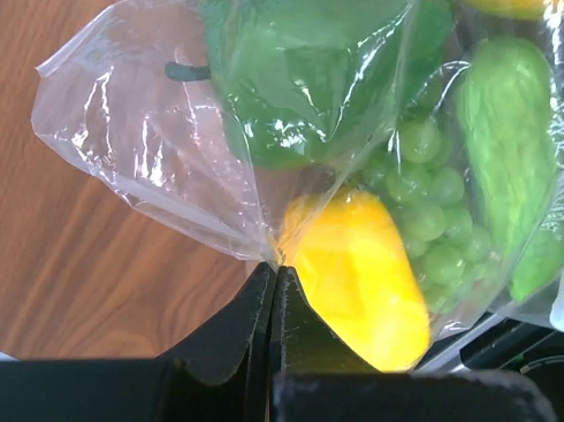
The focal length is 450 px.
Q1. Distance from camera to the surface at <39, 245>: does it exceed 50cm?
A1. nope

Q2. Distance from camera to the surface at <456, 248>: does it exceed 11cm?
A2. yep

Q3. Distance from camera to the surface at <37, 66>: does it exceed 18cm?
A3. yep

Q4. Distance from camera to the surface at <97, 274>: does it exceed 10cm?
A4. yep

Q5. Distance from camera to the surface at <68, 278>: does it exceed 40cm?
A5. nope

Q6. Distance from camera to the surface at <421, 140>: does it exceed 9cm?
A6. yep

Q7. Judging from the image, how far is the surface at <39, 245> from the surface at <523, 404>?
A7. 31.8cm

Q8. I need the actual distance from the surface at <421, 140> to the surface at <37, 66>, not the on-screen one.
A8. 19.4cm

